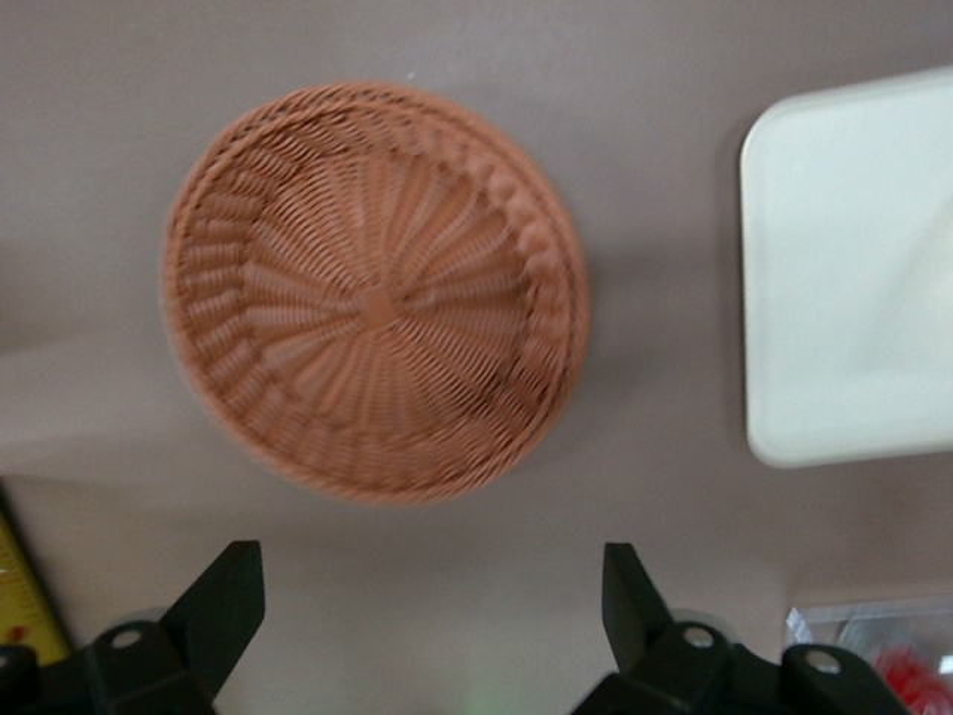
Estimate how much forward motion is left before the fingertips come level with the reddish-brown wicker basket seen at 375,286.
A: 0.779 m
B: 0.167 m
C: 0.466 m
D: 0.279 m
D
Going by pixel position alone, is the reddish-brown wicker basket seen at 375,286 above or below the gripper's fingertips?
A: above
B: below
A
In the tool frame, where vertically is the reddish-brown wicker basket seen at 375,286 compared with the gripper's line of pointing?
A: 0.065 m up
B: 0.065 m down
A
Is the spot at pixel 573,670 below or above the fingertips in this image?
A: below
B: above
A
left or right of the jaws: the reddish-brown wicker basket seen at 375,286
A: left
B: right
A
